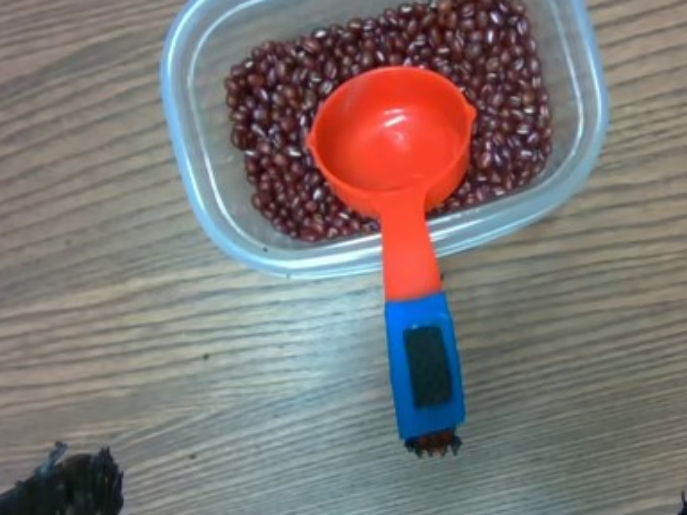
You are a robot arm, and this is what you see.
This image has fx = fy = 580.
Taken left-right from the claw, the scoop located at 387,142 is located 11mm left.
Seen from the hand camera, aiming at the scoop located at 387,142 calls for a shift up.
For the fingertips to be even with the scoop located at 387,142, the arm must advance 182mm.
